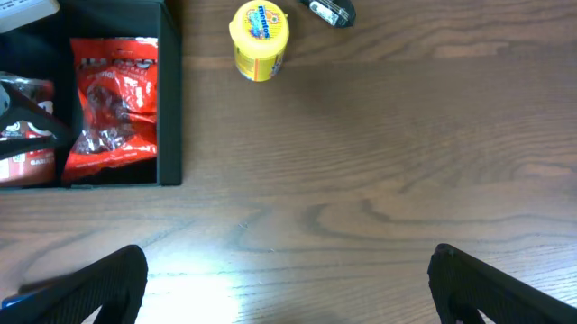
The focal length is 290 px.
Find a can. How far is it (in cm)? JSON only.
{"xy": [259, 23], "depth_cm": 27.9}
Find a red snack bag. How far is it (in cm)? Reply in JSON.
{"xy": [114, 62], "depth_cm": 31.0}
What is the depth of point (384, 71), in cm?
39.1
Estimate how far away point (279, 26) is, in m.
0.281
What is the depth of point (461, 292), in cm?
7.8
